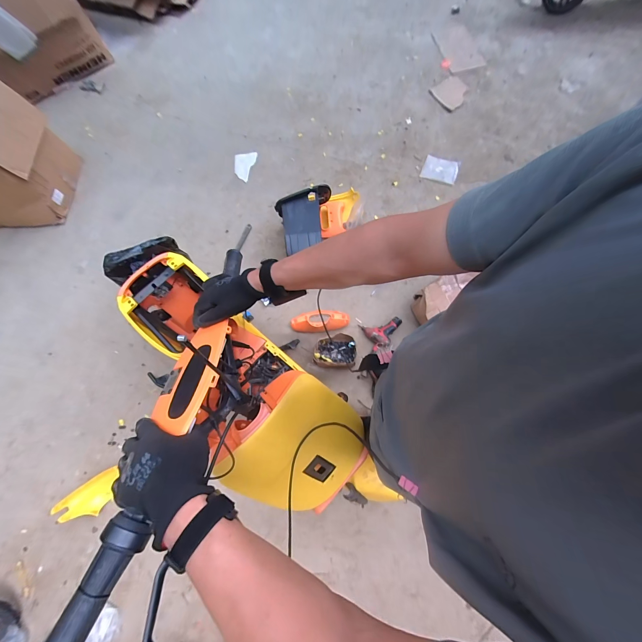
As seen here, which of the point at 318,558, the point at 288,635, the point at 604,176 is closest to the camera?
the point at 604,176

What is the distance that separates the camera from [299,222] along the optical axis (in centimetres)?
144.8

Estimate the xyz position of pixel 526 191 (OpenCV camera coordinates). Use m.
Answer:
(0.174, -0.109, 0.230)

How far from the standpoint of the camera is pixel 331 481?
67.3 cm

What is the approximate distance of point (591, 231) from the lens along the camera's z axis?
0.181m

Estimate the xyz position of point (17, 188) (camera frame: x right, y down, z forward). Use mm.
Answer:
(-1705, -747, 1536)

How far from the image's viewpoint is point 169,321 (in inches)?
43.87

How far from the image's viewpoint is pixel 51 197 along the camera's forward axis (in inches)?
67.13

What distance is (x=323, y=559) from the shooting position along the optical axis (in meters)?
1.179

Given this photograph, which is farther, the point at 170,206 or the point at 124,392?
the point at 170,206

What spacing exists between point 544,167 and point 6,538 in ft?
7.480

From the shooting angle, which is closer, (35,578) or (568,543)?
(568,543)

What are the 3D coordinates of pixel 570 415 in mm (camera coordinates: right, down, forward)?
(144, 54, 158)

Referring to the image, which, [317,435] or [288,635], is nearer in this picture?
[288,635]

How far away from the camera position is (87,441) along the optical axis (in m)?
1.377

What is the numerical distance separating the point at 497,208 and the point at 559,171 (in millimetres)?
47

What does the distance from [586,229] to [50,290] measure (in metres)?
2.356

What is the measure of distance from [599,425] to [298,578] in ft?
0.838

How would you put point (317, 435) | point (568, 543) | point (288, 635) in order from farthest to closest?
point (317, 435) → point (288, 635) → point (568, 543)

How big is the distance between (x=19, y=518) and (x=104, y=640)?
2.243 ft

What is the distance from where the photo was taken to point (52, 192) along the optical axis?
1.715 metres

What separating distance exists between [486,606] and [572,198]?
295 millimetres

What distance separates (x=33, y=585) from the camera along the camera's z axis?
1193 millimetres
